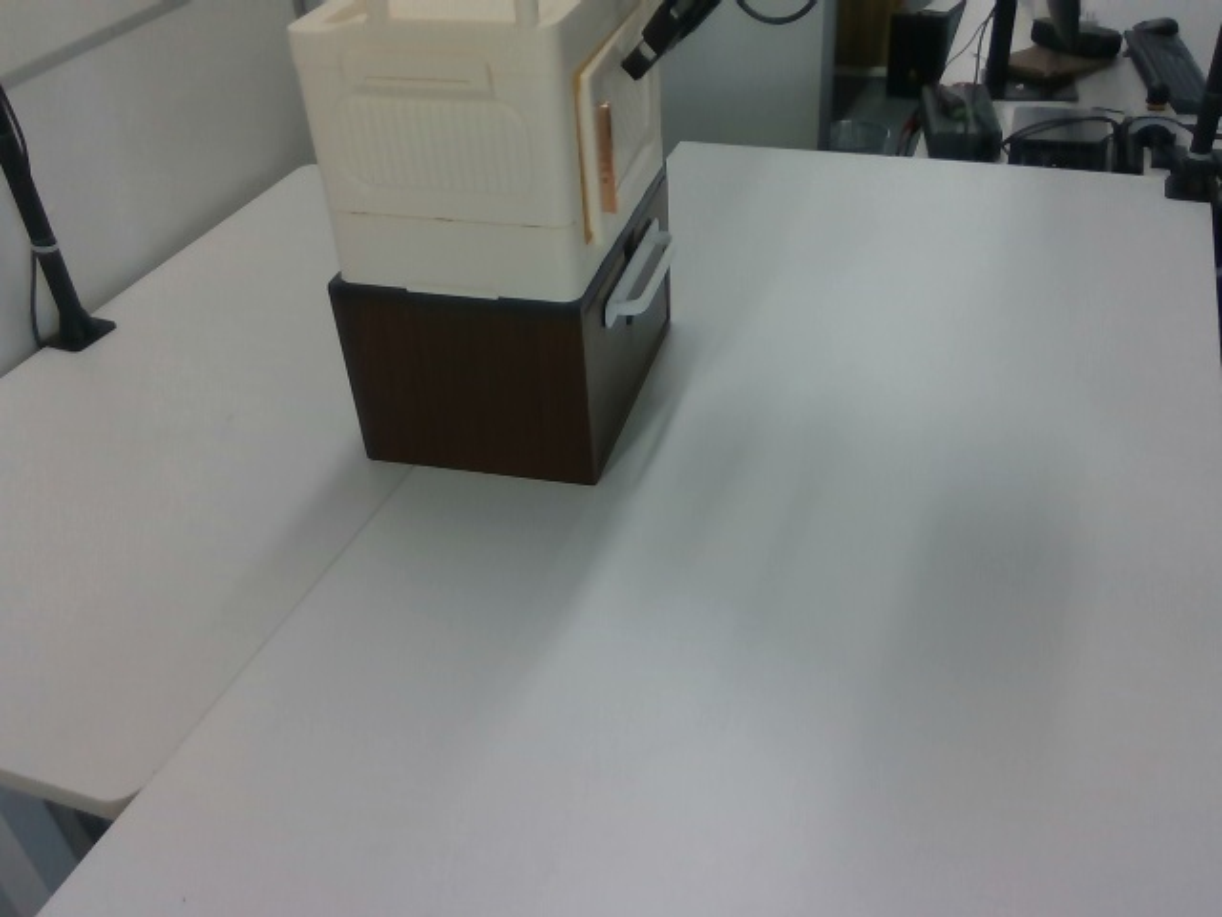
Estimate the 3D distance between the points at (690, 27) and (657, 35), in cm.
3.0
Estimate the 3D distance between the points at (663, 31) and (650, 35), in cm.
2.5
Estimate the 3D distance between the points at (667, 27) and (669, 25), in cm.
1.0
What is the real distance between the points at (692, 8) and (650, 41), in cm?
5.9
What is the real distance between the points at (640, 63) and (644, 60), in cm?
0.5
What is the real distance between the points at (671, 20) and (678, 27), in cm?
1.0
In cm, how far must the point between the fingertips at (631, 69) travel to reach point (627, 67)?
0.8
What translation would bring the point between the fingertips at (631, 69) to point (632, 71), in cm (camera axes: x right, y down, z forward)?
0.2, 0.6, -1.2
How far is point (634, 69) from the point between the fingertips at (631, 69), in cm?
1.6
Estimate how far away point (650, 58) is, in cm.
108.5
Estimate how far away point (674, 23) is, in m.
1.015
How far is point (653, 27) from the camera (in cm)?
104.0
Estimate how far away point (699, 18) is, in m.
1.047
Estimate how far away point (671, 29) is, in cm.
102.5
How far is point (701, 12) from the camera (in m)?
1.043
